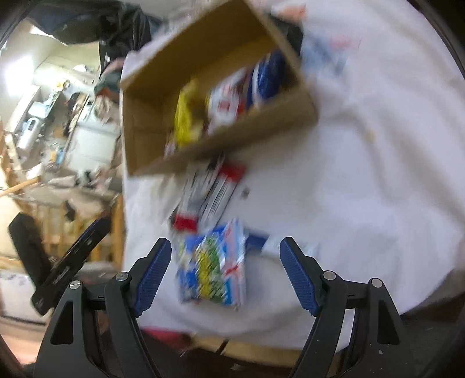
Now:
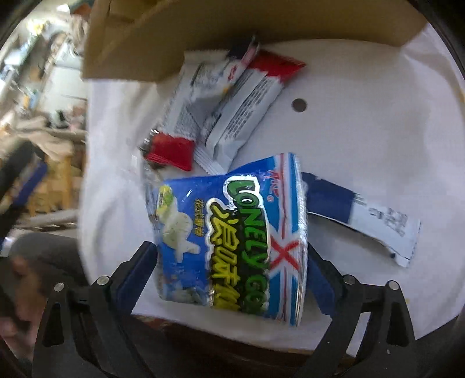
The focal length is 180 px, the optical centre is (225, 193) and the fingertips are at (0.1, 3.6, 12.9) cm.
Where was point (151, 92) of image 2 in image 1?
[172, 180]
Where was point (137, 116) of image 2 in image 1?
[164, 197]
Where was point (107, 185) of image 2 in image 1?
[143, 242]
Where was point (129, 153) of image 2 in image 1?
[161, 222]
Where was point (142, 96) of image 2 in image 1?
[167, 182]
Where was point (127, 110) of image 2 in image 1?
[157, 191]
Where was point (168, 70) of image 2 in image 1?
[180, 168]
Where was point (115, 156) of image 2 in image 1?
[151, 223]
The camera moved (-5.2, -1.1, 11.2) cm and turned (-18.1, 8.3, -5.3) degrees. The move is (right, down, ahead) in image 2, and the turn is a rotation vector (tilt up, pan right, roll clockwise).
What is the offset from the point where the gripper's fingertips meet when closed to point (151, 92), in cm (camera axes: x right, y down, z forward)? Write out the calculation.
Same point in image 1: (172, 180)
Lens distortion: too large to triangulate
Estimated depth ≈ 17.4 cm
Right of the camera ≈ -8.7 cm
Down from the camera ≈ -12.0 cm
From the fingertips = (right, down, depth) − fingertips = (-8.7, -12.0, 17.4) − (0.1, 3.6, 12.9) = (-8.8, -15.6, 4.5) cm
Between the fingers? no
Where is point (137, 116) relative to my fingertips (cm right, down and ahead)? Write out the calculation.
Same point in image 1: (164, 197)
Lens distortion: too large to triangulate
Estimated depth ≈ 18.5 cm
Right of the camera ≈ -10.7 cm
Down from the camera ≈ -9.4 cm
From the fingertips = (right, down, depth) − fingertips = (-10.7, -9.4, 18.5) − (0.1, 3.6, 12.9) = (-10.8, -13.0, 5.6) cm
Between the fingers? no
